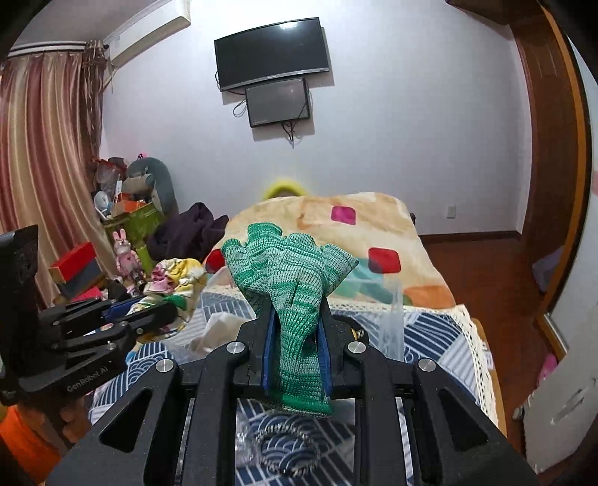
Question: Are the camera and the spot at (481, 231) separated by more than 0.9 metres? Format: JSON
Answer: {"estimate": true}

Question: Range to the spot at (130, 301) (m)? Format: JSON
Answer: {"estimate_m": 0.16}

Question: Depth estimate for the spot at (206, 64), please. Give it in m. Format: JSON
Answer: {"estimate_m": 1.17}

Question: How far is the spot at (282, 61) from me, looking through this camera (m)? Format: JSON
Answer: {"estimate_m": 1.08}

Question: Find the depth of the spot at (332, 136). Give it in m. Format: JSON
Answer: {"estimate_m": 1.35}

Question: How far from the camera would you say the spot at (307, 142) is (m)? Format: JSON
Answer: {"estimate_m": 1.39}

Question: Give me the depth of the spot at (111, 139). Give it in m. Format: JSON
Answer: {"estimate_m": 1.47}

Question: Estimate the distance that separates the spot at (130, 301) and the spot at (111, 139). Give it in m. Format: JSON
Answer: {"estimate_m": 2.28}

